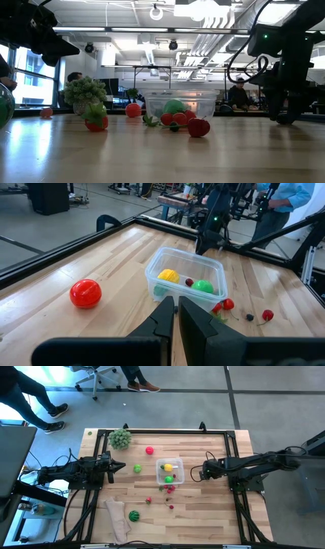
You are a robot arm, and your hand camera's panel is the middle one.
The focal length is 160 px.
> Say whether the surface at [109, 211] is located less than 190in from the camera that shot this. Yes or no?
Yes.
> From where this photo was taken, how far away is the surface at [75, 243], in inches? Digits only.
19
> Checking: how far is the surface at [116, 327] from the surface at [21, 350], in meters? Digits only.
0.13
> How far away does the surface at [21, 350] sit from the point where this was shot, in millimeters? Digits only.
225
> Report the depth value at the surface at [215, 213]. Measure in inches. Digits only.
20
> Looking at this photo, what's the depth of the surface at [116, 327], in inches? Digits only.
11
